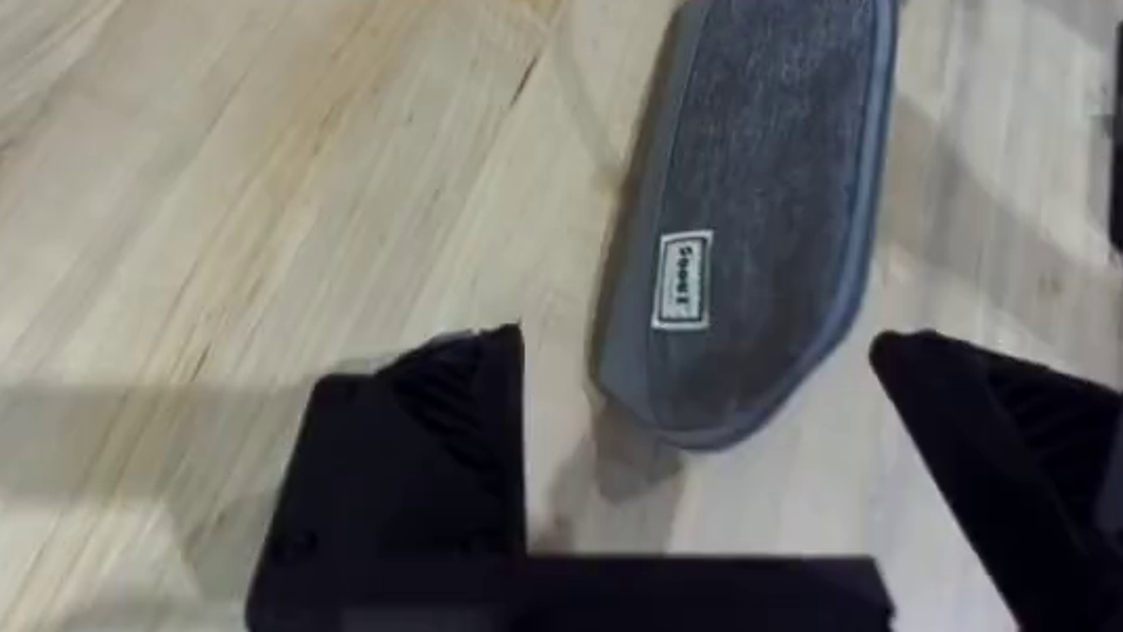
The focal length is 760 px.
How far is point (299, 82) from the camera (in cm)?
28.5
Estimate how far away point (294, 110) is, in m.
0.281
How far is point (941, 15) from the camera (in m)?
0.470
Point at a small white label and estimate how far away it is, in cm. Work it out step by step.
Position in the image: (685, 248)
Opposite edges: (680, 328), (685, 234)
Size in the image = √((685 - 680)² + (328 - 234)²) = 94 px
True size ≈ 3.5 cm
Distance = focal length · true size / size in the image = 760 · 3.5 / 94 = 28.3 cm
